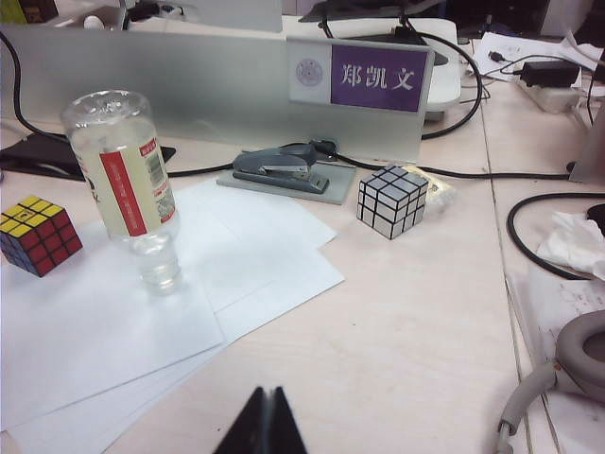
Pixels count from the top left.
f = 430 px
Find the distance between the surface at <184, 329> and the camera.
Somewhere near 41.4 centimeters.
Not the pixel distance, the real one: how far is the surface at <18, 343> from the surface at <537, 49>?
The distance is about 109.1 centimeters.
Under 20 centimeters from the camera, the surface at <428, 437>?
no
